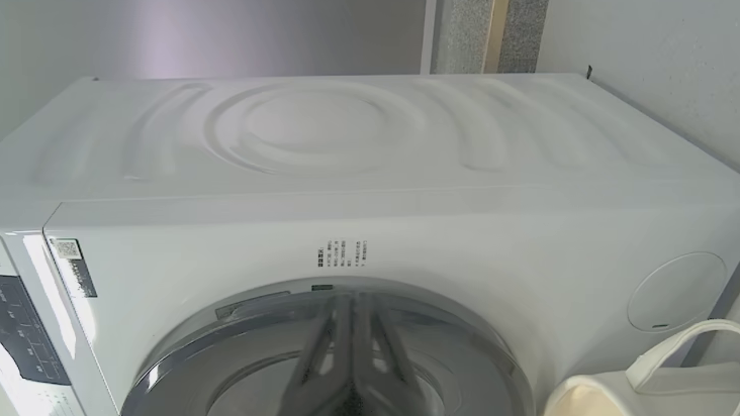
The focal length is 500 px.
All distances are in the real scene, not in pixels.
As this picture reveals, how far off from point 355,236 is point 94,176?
27.9cm

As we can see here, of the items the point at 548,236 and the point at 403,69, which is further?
the point at 403,69

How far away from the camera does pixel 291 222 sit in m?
0.444

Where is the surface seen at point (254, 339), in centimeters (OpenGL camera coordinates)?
(-11.1, -12.6, -46.7)

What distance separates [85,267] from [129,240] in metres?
0.059

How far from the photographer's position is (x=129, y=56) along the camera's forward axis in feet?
4.025

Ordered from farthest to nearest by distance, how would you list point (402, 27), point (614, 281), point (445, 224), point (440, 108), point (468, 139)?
point (402, 27) > point (440, 108) > point (468, 139) > point (614, 281) > point (445, 224)

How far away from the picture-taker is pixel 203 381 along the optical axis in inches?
20.01

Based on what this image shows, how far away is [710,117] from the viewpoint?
0.608 m

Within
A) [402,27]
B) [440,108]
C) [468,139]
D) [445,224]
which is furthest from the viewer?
[402,27]

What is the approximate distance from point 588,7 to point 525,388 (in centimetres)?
65.0

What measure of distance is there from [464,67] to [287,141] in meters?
0.637

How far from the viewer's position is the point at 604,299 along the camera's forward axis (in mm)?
534

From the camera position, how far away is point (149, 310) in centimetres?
47.8

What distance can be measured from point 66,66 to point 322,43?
2.076 feet

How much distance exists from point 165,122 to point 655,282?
23.35 inches

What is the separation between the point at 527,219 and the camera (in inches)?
18.51

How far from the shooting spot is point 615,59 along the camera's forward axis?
2.587 feet

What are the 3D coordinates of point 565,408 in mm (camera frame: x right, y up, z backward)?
(235, -242, -593)

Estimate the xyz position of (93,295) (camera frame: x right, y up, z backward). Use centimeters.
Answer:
(-26.8, -8.5, -46.8)

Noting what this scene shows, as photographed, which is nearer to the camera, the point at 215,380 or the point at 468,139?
the point at 215,380

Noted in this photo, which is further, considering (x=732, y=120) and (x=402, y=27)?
(x=402, y=27)

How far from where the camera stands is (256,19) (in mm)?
1232
